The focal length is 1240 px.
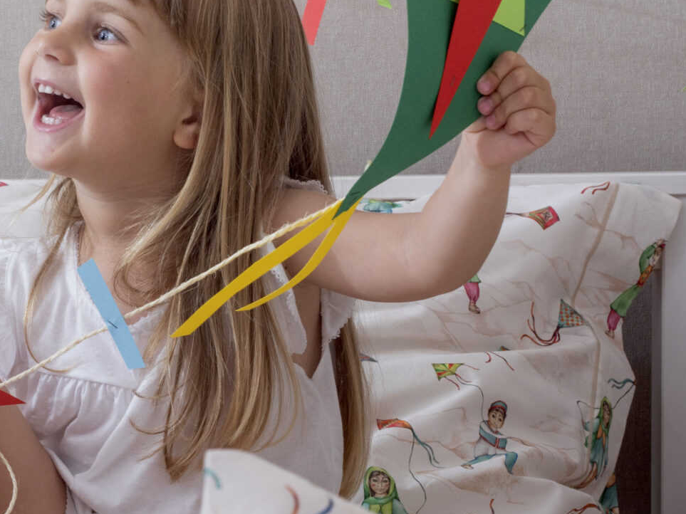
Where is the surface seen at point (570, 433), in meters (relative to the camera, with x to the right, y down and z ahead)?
(0.20, 0.16, 1.15)

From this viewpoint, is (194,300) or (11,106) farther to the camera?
(11,106)

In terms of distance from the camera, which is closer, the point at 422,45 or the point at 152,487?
the point at 422,45

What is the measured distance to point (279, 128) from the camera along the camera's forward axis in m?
1.08

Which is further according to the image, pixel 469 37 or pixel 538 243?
pixel 538 243

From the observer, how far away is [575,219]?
120cm

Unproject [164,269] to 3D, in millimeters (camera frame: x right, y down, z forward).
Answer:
(-148, 10, 1022)

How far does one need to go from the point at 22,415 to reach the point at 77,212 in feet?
0.66

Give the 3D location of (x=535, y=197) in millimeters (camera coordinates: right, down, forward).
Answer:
(176, -55, 1218)

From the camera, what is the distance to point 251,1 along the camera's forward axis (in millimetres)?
1058

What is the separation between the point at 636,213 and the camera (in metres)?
1.21

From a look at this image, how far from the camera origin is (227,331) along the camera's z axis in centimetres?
103

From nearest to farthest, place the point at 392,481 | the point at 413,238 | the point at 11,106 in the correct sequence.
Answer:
the point at 413,238, the point at 392,481, the point at 11,106

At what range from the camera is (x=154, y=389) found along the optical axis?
1.02 metres

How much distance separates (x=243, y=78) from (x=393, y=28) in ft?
1.21

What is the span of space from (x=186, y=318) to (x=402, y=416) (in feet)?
0.78

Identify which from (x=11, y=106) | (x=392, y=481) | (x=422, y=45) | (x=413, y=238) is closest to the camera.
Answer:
(x=422, y=45)

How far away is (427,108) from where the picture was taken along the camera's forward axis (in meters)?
0.67

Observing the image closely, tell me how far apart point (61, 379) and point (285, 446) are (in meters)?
0.20

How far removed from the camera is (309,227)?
0.76 meters

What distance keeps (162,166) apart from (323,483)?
304 mm

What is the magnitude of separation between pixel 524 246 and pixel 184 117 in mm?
345

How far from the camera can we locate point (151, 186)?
3.50 ft
